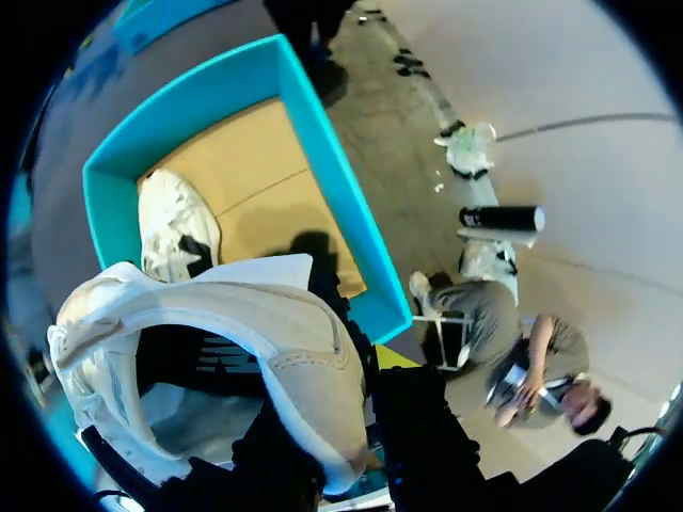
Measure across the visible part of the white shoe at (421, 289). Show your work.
Actual size ≈ 28.8 cm
Opposite edges: (413, 273), (435, 317)
Size in the image = √((435 − 413)² + (317 − 273)²) = 49 px
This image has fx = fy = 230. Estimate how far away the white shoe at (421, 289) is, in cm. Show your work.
Depth = focal length × actual size ÷ size in the image = 230 × 28.8 ÷ 49 = 135.2 cm
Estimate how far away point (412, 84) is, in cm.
108.9
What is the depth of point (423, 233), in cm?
127.4
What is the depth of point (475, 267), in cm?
124.4
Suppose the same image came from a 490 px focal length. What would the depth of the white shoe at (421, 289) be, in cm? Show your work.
Depth = focal length × actual size ÷ size in the image = 490 × 28.8 ÷ 49 = 288.0 cm
